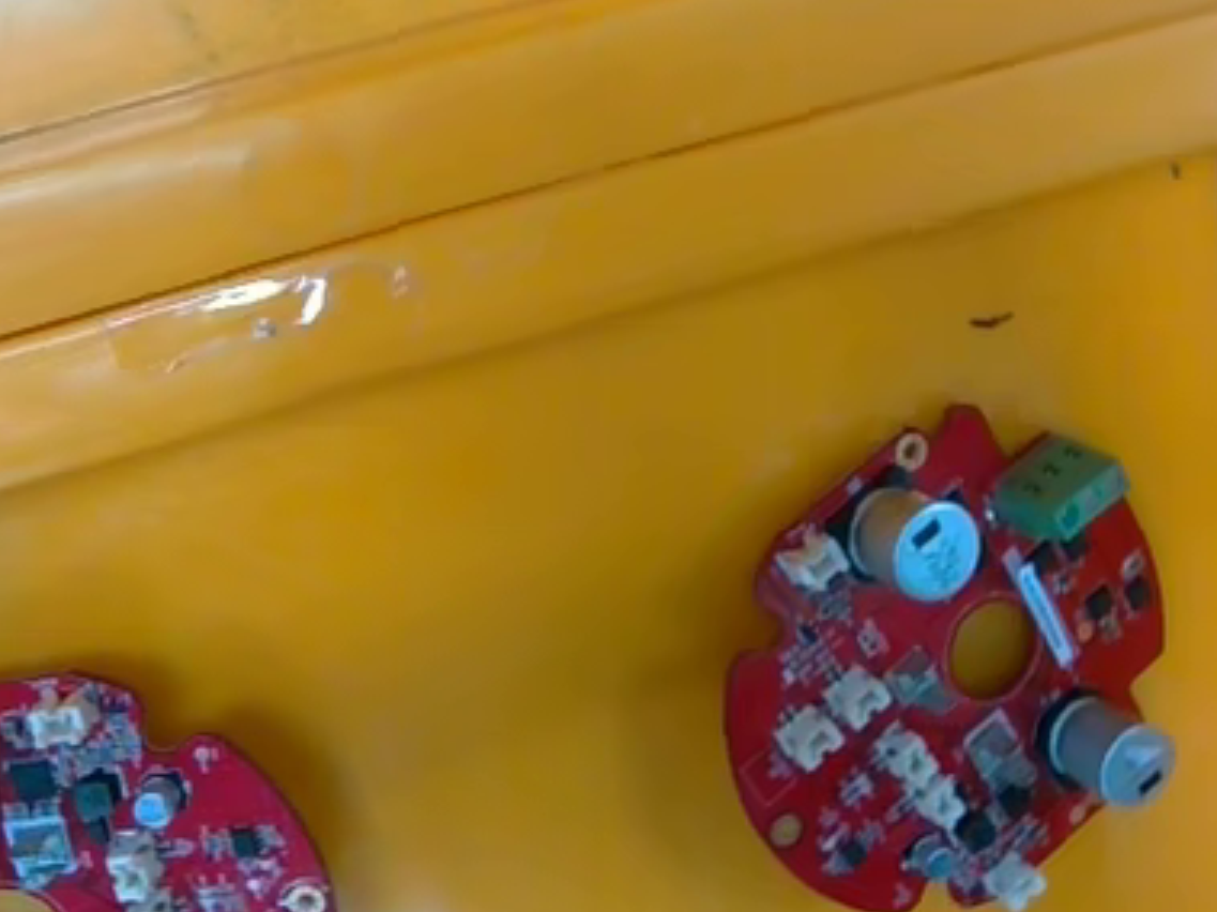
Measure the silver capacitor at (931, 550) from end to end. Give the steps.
Physical size ~ 2.1 cm
Opposite edges: (853, 526), (979, 565)
Size in pixels = sqrt((979 - 853)**2 + (565 - 526)**2) = 132 px
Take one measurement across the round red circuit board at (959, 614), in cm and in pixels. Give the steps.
Physical size ~ 8.6 cm
Opposite edges: (845, 900), (1024, 453)
Size in pixels = sqrt((1024 - 845)**2 + (900 - 453)**2) = 482 px
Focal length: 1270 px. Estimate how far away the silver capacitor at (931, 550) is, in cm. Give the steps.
Distance = focal length * physical size / size in pixels = 1270 * 2.1 / 132 = 20.2 cm
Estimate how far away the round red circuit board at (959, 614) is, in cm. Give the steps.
Distance = focal length * physical size / size in pixels = 1270 * 8.6 / 482 = 22.7 cm
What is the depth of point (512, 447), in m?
0.208
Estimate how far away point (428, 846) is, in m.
0.227
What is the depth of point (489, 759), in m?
0.224
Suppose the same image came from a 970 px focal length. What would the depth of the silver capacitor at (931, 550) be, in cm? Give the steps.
Distance = focal length * physical size / size in pixels = 970 * 2.1 / 132 = 15.4 cm
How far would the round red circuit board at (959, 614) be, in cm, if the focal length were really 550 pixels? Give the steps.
Distance = focal length * physical size / size in pixels = 550 * 8.6 / 482 = 9.8 cm
